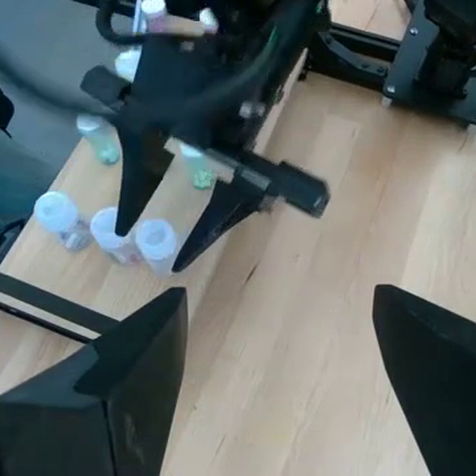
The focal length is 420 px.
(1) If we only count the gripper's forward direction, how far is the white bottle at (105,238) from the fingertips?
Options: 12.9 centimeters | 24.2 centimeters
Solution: 24.2 centimeters
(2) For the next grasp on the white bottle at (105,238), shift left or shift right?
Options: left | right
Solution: left
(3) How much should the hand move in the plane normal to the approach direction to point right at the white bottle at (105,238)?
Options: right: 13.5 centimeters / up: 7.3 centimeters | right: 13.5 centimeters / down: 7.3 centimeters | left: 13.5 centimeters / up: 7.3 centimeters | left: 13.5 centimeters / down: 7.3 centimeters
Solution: left: 13.5 centimeters / down: 7.3 centimeters
